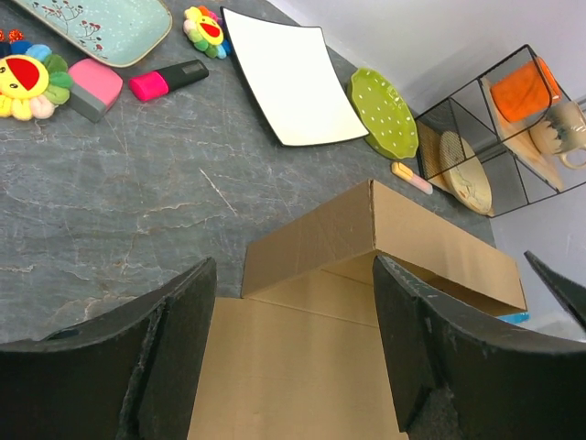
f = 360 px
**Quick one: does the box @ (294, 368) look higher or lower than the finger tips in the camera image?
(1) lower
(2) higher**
(1)

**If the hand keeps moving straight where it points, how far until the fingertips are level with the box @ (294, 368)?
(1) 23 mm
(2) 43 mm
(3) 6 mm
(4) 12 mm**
(2)

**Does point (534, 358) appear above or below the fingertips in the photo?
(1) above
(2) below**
(2)

